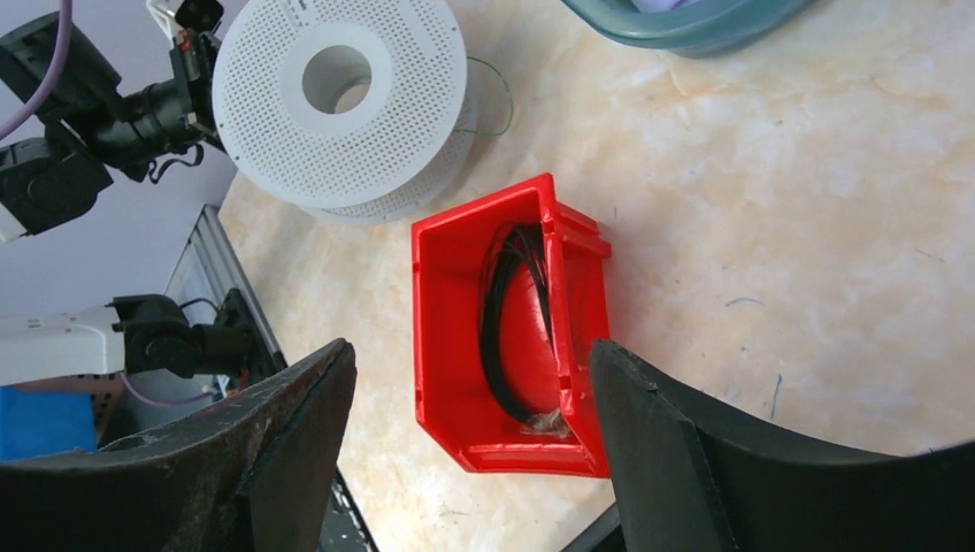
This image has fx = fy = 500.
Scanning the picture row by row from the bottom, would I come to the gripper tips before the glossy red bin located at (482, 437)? No.
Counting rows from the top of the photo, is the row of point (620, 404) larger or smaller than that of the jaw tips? Larger.
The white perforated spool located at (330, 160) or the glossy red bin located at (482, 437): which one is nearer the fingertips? The glossy red bin.
